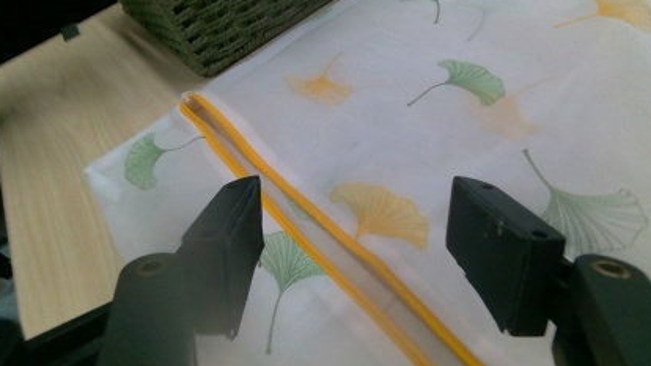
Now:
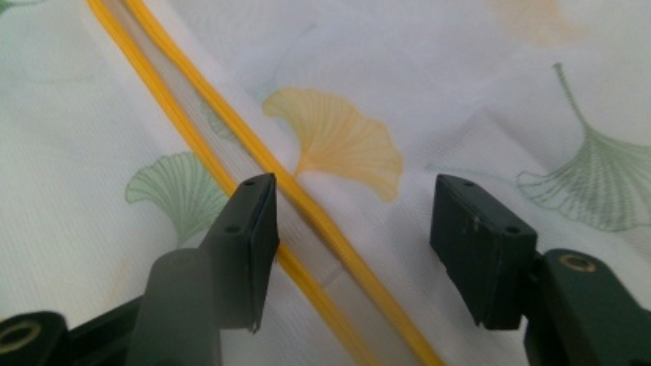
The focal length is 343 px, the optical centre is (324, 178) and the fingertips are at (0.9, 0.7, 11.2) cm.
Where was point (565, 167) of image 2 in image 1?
[542, 215]
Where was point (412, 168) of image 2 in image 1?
[435, 227]
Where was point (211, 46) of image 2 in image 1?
[287, 162]
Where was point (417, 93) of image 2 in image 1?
[432, 179]
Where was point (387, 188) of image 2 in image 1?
[419, 241]
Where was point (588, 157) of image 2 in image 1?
[557, 207]
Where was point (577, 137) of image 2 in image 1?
[546, 195]
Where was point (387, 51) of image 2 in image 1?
[407, 153]
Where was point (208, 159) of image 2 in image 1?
[295, 234]
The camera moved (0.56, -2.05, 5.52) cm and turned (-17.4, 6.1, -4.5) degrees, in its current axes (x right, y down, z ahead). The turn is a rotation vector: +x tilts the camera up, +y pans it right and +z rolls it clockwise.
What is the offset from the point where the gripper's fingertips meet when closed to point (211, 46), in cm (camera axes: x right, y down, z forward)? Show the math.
Same point in image 1: (287, 162)
Lens distortion: small
With the camera's turn undone = (287, 162) rotated by (17.4, -6.1, 4.5) degrees = (251, 47)
Disparity in x = 251 - 211 = 40 px
Pixels from centre = 251 - 324 = -73 px
Depth = (focal length * move right - pixels from centre * move ahead) / disparity = (343 * 0.56 - (-73) * 5.52) / 40 = (192.08 - (-402.96)) / 40 = 595.04 / 40 = 14.9 cm
Right of the camera = (x - centre x) * depth / focal length = (211 - 324) * 14.9 / 343 = -4.9 cm
Down from the camera = (y - centre y) * depth / focal length = (46 - 178) * 14.9 / 343 = -5.7 cm
Offset = (right, down, depth) - fingertips = (-4.9, -5.7, 14.9) - (0.9, 0.7, 11.2) = (-5.8, -6.4, 3.7) cm
Would closing now pinch that exact spot? no
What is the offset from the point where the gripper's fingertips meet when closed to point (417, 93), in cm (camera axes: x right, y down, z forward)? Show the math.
Same point in image 1: (432, 179)
Lens distortion: small
With the camera's turn undone = (432, 179) rotated by (17.4, -6.1, 4.5) degrees = (400, 81)
Disparity in x = 400 - 417 = -17 px
Pixels from centre = 400 - 324 = 76 px
Depth = (focal length * move right - pixels from centre * move ahead) / disparity = (343 * 0.56 - 76 * 5.52) / (-17) = (192.08 - 419.52) / (-17) = -227.44 / (-17) = 13.4 cm
Right of the camera = (x - centre x) * depth / focal length = (417 - 324) * 13.4 / 343 = 3.6 cm
Down from the camera = (y - centre y) * depth / focal length = (93 - 178) * 13.4 / 343 = -3.3 cm
Offset = (right, down, depth) - fingertips = (3.6, -3.3, 13.4) - (0.9, 0.7, 11.2) = (2.7, -4.0, 2.2) cm
Would closing now pinch that exact spot? no
